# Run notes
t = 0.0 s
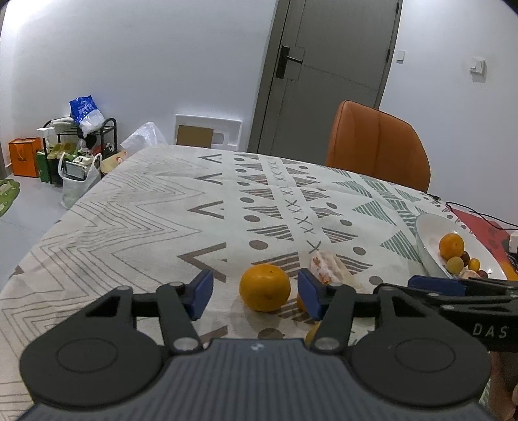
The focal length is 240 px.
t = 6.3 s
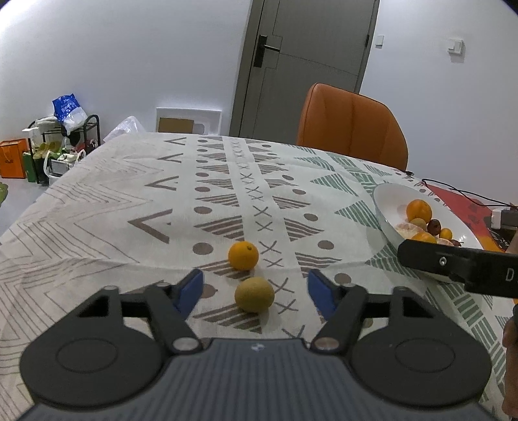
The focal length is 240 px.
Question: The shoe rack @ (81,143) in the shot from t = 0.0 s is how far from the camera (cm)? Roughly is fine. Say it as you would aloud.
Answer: One hundred thirty-five centimetres.

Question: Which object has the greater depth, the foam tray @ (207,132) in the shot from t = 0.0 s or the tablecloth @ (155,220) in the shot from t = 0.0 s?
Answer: The foam tray.

